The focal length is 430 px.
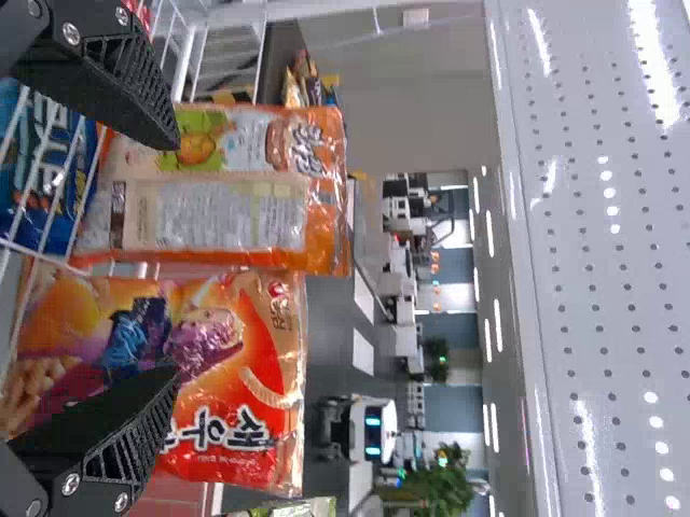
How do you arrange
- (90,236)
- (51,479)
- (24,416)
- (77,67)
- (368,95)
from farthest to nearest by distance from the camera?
(368,95) > (90,236) > (24,416) > (77,67) > (51,479)

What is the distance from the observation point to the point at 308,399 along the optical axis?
3917 mm

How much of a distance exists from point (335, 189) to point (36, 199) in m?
0.258

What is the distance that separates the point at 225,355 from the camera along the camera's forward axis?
293 millimetres

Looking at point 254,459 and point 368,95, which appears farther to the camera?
point 368,95

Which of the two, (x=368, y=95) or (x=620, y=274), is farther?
(x=368, y=95)

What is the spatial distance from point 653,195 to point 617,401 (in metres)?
0.166

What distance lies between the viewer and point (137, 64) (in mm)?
124

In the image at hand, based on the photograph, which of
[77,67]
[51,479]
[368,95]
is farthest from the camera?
[368,95]

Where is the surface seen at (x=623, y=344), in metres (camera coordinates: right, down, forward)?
(0.197, 0.064, 0.304)

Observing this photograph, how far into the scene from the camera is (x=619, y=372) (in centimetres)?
29.8

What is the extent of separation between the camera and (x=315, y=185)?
0.340 meters

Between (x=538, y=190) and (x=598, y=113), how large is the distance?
9.2 cm

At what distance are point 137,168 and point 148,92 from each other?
22.2 cm

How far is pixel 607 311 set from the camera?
0.313 m

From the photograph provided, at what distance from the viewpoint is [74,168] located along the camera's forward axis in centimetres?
37.7

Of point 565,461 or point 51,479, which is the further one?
point 565,461

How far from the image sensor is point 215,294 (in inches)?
12.37

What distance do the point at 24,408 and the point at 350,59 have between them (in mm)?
1844

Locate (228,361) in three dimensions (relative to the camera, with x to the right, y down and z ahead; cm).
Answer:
(-8.4, 7.3, 29.2)

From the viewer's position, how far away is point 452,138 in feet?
7.017

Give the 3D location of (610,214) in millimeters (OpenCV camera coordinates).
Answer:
(208, -33, 336)

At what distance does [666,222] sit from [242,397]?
1.129ft
